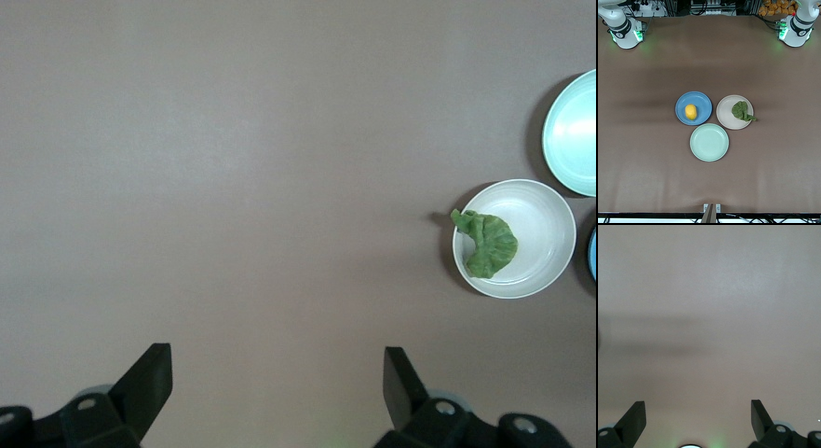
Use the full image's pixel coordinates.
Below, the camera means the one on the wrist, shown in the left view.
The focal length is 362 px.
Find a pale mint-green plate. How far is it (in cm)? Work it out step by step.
Location: (576, 131)
Endpoints: (568, 85), (568, 188)
Apparent size = 188 − 85 = 103 px
Real size ≈ 15.7 cm
Depth = focal length × real size / apparent size = 362 × 15.7 / 103 = 55.2 cm
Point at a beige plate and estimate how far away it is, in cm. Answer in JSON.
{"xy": [536, 246], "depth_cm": 59.9}
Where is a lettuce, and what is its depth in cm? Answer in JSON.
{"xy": [488, 243], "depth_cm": 59.6}
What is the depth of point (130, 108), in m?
0.59
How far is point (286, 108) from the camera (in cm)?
58.2
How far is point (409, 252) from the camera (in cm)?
61.5
